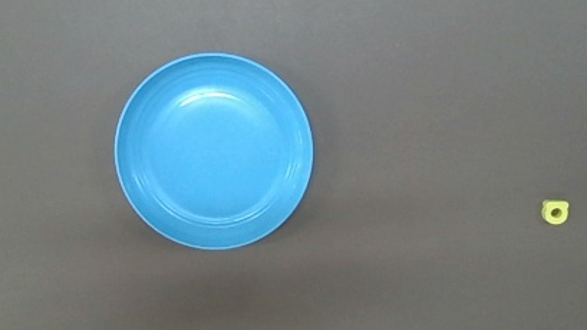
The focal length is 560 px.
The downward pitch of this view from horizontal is 80 deg.
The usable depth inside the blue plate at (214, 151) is 19 millimetres.
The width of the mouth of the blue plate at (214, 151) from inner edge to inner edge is 184 millimetres.
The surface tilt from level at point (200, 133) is 1 deg.
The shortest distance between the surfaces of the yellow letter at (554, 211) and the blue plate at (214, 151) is 250 millimetres.
